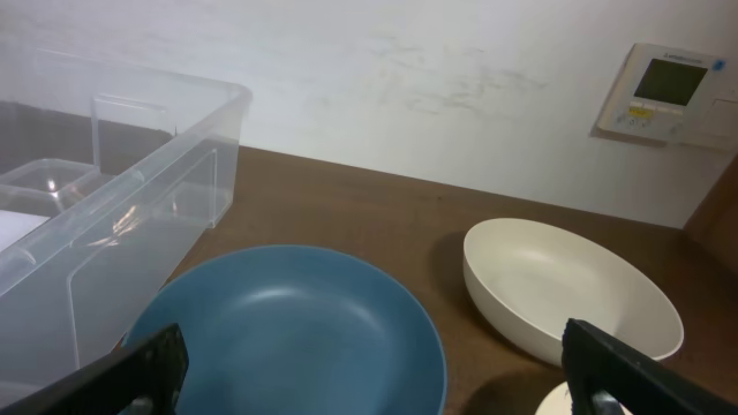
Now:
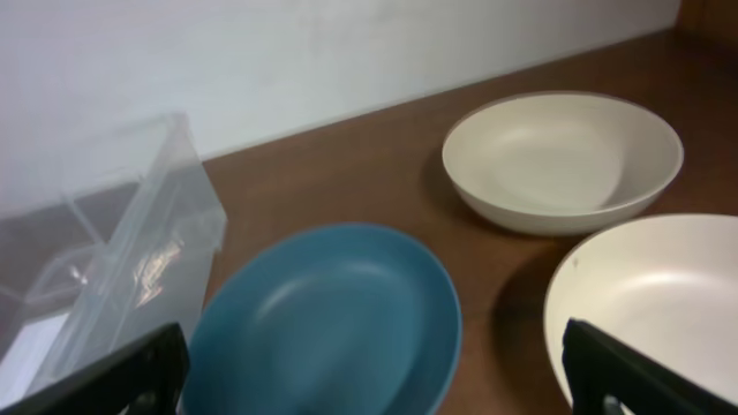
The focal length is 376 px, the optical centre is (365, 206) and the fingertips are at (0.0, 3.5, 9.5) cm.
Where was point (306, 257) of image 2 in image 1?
[301, 271]
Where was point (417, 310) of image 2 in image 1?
[394, 373]
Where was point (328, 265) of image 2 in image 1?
[318, 289]
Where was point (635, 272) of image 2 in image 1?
out of view
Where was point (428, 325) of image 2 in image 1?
[401, 393]
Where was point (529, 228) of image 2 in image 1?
[525, 342]
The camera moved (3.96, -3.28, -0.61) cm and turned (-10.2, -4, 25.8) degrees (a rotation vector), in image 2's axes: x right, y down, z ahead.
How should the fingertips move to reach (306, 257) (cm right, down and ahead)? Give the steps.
Match in image 1: (301, 271)
Lens distortion: small
Corrected for the turn = (301, 271) rotated by (10.2, 4, -25.8) degrees = (347, 220)
Shift in x = 347 − 306 = 41 px
Pixels from centre = 347 − 365 = -18 px
Depth = (focal length × move right − pixels from centre × move ahead) ÷ shift = (376 × 3.96 − (-18) × (-0.61)) ÷ 41 = (1488.96 − 10.98) ÷ 41 = 1477.98 ÷ 41 = 36.0 cm
Right of the camera = (x − centre x) × depth ÷ focal length = (306 − 365) × 36.0 ÷ 376 = -5.6 cm
Down from the camera = (y − centre y) × depth ÷ focal length = (257 − 206) × 36.0 ÷ 376 = 4.9 cm
From the fingertips = (right, down, depth) − fingertips = (-5.6, 4.9, 36.0) − (0.0, 3.5, 9.5) = (-5.6, 1.4, 26.5) cm
Would the fingertips close on that exact spot? no
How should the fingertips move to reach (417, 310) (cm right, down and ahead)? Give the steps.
Match in image 1: (394, 373)
Lens distortion: small
Corrected for the turn = (394, 373) rotated by (10.2, 4, -25.8) degrees = (470, 269)
Shift in x = 470 − 417 = 53 px
Pixels from centre = 470 − 365 = 105 px
Depth = (focal length × move right − pixels from centre × move ahead) ÷ shift = (376 × 3.96 − 105 × (-0.61)) ÷ 53 = (1488.96 − (-64.05)) ÷ 53 = 1553.01 ÷ 53 = 29.3 cm
Right of the camera = (x − centre x) × depth ÷ focal length = (417 − 365) × 29.3 ÷ 376 = 4.1 cm
Down from the camera = (y − centre y) × depth ÷ focal length = (310 − 206) × 29.3 ÷ 376 = 8.1 cm
From the fingertips = (right, down, depth) − fingertips = (4.1, 8.1, 29.3) − (0.0, 3.5, 9.5) = (4.1, 4.6, 19.8) cm
Would the fingertips close on that exact spot? no
